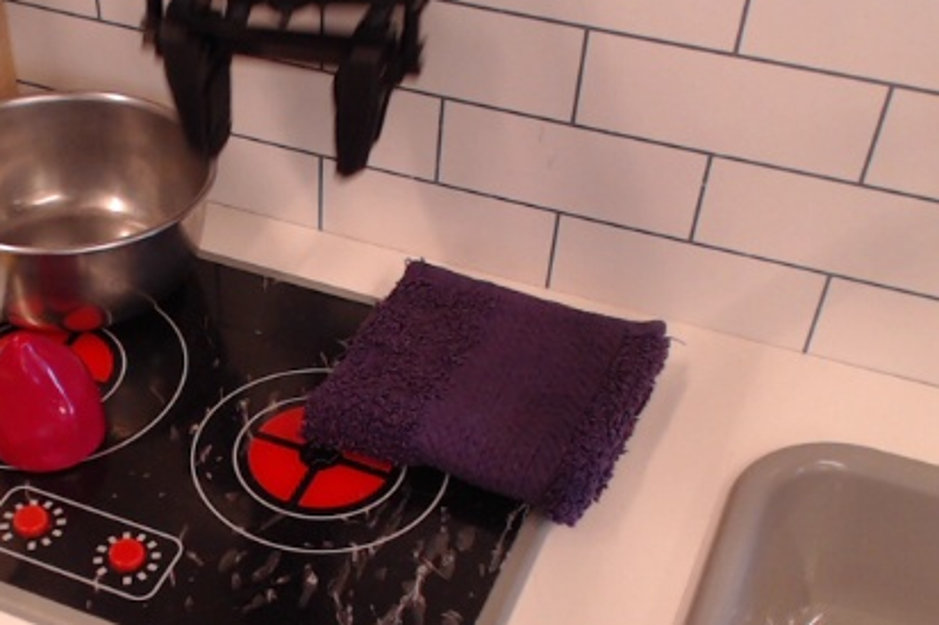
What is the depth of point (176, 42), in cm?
48.7
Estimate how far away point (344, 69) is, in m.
0.47
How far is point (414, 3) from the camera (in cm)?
46.3
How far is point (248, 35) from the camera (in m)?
0.49
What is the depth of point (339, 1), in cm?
46.6
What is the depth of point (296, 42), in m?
0.48
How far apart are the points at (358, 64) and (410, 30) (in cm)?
2.1
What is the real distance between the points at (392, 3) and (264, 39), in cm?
4.9
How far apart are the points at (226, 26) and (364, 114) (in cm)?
6.0
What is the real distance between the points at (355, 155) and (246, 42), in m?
0.06
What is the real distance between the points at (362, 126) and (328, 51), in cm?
2.8
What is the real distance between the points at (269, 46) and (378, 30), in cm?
4.1
